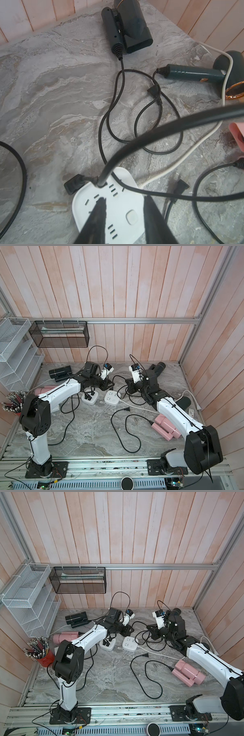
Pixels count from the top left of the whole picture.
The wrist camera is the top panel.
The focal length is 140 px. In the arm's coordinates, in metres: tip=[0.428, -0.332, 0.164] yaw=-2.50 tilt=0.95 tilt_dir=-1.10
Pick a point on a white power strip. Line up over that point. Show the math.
White power strip: pixel (121, 213)
Where the gripper would land: (104, 199)
Offset right in the picture ≈ 0.022 m
Offset up in the picture ≈ -0.018 m
Picture right, in the arm's axes = (cos(yaw), sin(yaw)) = (cos(-2.50), sin(-2.50)) = (-0.801, -0.598)
Picture up, in the arm's axes = (-sin(yaw), cos(yaw)) = (0.598, -0.801)
Move = offset right × picture right + offset up × picture up = 0.022 × (-0.801, -0.598) + (-0.018) × (0.598, -0.801) = (-0.028, 0.001) m
Target = tip + move = (0.428, -0.332) + (-0.028, 0.001) = (0.400, -0.331) m
Length of the move = √((-0.028)² + 0.001²) = 0.028 m
Lined up already (within 0.02 m)? 0.028 ≥ 0.02, so no
